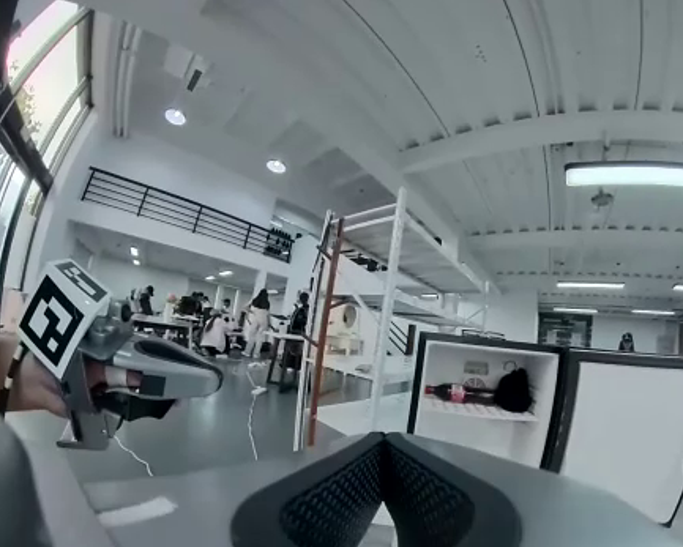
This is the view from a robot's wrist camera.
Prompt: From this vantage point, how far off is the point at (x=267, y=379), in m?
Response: 3.145 m

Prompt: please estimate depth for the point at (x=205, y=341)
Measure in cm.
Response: 413.0 cm

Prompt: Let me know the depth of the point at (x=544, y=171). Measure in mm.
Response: 1699 mm

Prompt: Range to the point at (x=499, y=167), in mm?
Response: 1926 mm

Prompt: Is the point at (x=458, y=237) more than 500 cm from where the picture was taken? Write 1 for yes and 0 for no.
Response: 0

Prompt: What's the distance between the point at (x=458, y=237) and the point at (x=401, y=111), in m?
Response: 1.929 m

